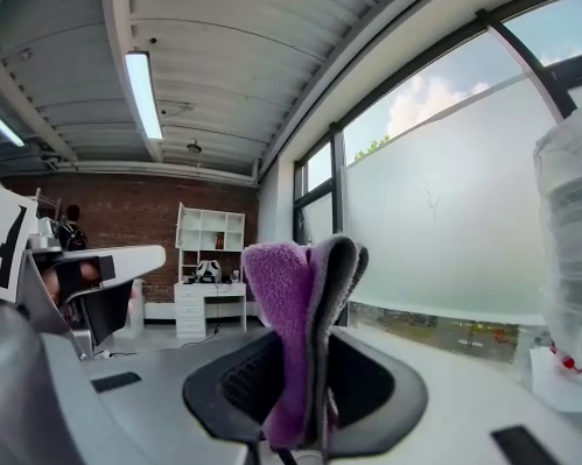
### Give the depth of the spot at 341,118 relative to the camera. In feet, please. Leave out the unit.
5.4

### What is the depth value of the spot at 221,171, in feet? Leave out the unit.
9.3

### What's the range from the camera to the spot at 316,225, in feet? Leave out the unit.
6.9

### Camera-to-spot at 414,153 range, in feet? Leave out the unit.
3.1

